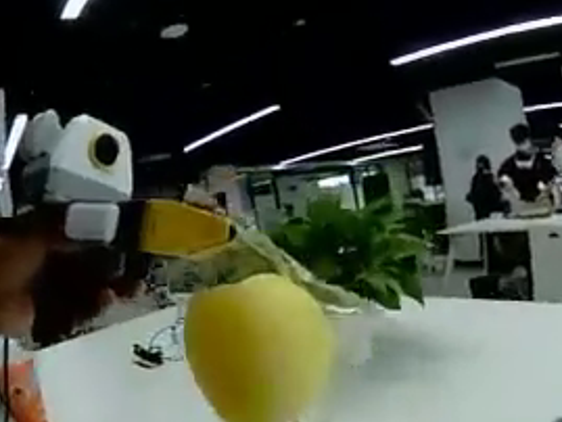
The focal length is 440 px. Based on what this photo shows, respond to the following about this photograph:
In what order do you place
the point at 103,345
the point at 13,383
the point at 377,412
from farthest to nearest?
1. the point at 103,345
2. the point at 13,383
3. the point at 377,412

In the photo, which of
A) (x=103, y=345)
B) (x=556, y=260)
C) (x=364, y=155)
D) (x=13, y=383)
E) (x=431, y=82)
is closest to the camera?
(x=13, y=383)

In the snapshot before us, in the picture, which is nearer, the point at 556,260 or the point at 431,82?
the point at 556,260

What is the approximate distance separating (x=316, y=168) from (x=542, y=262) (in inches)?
133.64

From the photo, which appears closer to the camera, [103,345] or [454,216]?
[103,345]

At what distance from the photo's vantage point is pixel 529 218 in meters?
3.309

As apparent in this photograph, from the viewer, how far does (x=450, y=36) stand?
3748 mm

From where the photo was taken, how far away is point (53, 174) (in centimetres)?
26.8

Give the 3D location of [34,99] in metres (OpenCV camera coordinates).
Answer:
(-2.362, -1.197, 3.715)

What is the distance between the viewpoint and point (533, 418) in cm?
46.2

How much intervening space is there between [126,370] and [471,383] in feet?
2.732

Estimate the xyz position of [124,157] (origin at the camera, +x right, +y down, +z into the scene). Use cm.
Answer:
(-11.7, -4.4, 31.6)

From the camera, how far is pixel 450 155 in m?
5.373

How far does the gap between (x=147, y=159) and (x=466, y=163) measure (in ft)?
13.554

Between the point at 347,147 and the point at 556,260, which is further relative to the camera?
the point at 347,147

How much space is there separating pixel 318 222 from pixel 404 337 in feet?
1.218

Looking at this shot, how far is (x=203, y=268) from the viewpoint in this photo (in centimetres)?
22.2

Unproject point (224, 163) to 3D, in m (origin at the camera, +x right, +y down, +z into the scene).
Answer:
(-0.755, -0.645, 5.896)

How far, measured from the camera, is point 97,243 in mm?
232

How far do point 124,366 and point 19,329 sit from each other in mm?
905

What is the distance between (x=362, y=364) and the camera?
0.793m

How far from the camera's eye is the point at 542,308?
909 millimetres

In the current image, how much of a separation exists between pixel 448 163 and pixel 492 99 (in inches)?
41.27
